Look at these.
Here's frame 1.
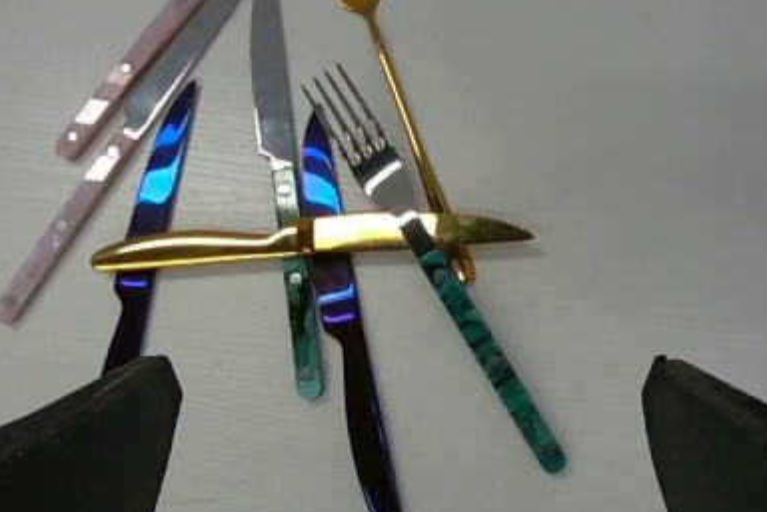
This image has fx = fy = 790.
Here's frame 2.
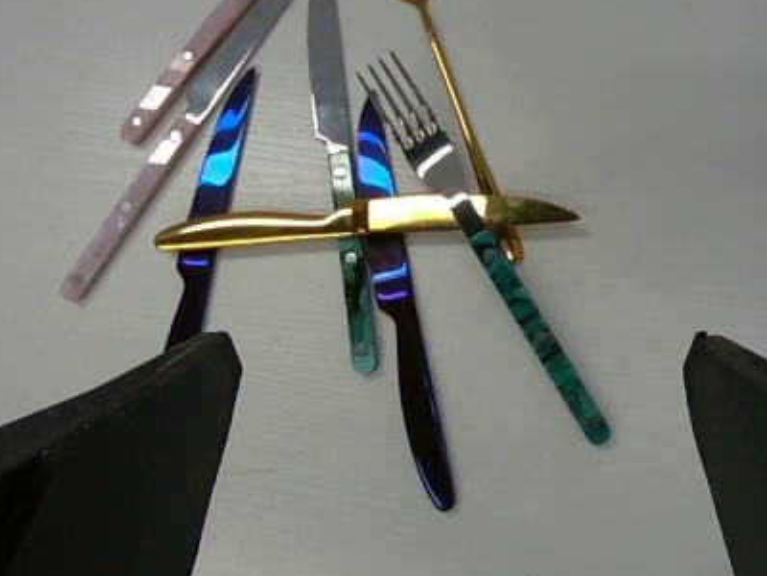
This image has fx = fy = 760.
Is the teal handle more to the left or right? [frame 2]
right
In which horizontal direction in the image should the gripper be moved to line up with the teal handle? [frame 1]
right
